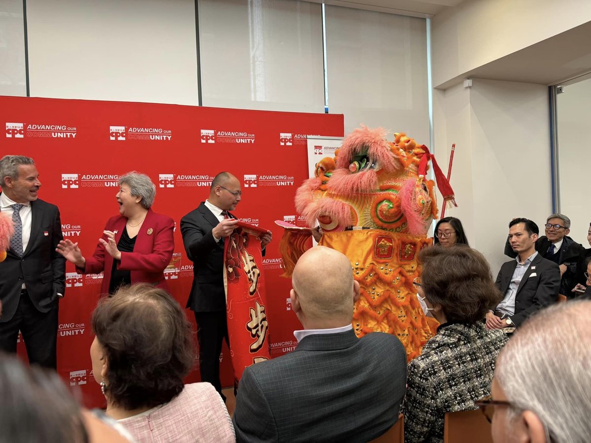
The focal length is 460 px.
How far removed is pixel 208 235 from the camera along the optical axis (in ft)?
10.1

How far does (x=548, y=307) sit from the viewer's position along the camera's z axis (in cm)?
77

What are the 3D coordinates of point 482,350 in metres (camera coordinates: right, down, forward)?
(0.64, 0.44, 1.58)

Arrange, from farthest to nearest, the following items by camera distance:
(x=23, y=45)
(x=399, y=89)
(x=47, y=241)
(x=399, y=89)
(x=23, y=45)
(x=47, y=241)

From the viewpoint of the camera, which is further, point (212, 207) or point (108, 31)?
point (108, 31)

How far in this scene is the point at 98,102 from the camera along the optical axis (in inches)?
153

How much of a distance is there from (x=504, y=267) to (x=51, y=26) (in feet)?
14.5

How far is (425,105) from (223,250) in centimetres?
335

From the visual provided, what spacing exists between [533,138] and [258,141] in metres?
3.30

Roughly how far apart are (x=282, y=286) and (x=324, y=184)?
1.85 m

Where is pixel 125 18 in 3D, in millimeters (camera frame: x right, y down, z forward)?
(-1549, -1850, 4172)

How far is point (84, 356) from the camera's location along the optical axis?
148 inches

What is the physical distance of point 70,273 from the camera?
3.76m

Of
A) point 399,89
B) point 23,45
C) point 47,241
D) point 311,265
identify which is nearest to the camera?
point 311,265

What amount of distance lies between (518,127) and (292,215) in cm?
289

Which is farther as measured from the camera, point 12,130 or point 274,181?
point 274,181

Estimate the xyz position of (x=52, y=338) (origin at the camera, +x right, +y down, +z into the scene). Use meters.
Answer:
(-1.66, 0.80, 3.13)

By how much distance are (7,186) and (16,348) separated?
127cm

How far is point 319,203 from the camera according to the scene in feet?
8.76

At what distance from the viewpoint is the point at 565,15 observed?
395 cm

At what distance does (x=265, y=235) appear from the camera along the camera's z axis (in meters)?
3.15

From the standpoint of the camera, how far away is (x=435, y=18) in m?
5.35

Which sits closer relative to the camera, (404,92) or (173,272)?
(173,272)
